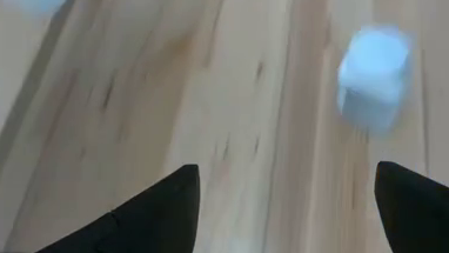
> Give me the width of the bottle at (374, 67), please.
48 mm
